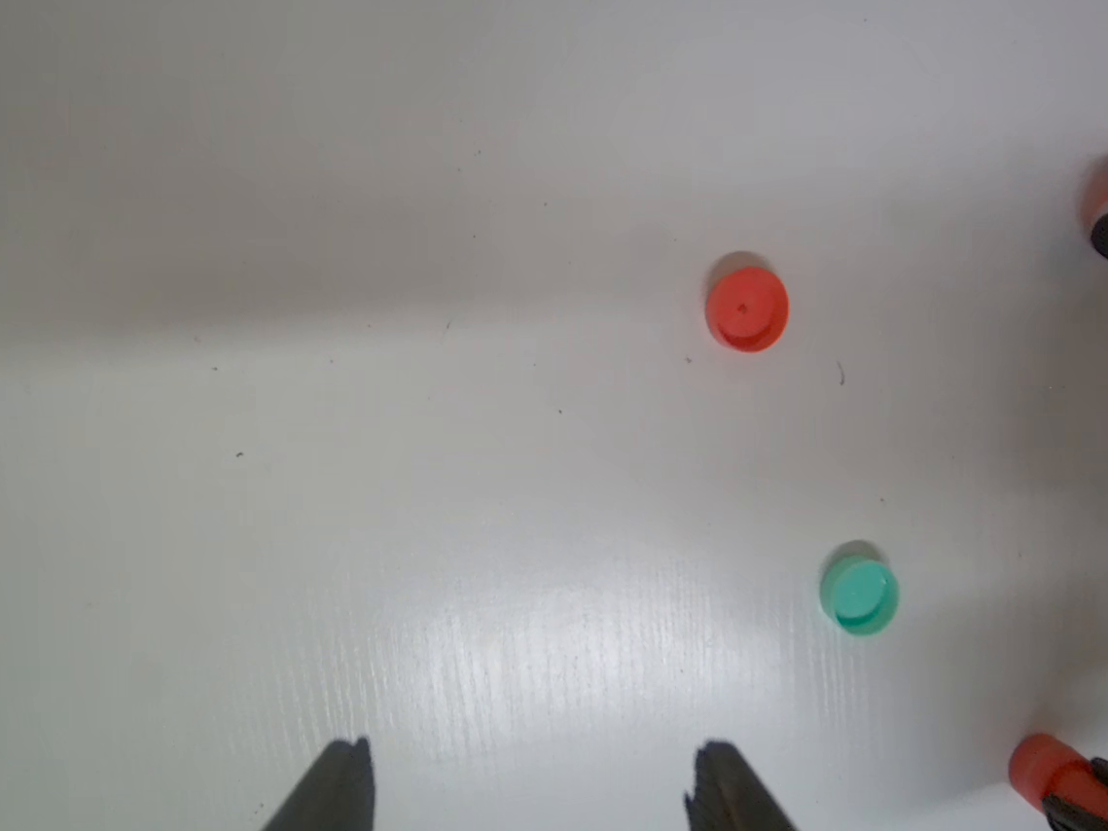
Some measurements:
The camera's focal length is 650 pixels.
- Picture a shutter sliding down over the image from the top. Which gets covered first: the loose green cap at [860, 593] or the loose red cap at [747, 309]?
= the loose red cap
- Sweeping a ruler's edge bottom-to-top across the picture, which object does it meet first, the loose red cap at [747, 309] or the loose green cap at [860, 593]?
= the loose green cap
